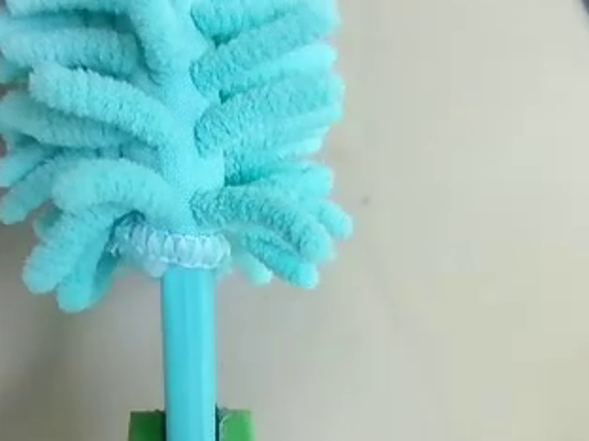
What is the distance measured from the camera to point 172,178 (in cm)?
12.0

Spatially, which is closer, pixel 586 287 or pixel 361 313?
pixel 361 313

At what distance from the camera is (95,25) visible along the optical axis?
0.119 m

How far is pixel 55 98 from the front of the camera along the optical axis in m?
0.110

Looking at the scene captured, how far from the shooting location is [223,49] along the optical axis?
12.4 centimetres

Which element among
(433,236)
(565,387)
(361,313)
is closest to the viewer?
(361,313)

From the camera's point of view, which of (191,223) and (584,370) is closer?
(191,223)

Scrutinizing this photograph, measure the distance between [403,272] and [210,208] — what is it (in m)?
0.187

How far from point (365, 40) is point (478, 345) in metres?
0.154

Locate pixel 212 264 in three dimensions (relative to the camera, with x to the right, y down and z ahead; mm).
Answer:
(-15, 8, 124)

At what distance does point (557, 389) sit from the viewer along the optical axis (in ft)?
1.204

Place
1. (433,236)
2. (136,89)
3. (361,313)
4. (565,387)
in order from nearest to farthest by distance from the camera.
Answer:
(136,89), (361,313), (433,236), (565,387)

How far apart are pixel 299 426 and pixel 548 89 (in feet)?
0.767

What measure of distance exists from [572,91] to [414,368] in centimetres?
19.8

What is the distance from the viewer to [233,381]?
250mm

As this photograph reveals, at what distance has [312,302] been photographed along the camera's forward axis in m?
0.271

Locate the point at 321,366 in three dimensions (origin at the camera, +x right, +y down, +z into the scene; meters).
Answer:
(0.012, 0.059, 0.273)

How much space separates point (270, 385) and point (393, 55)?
0.153m

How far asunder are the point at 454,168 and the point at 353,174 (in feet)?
0.201

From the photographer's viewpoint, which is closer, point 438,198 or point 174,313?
point 174,313

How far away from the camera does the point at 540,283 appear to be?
356 millimetres

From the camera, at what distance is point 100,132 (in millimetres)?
117

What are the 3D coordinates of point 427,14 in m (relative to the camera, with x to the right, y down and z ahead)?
(0.065, -0.098, 0.315)
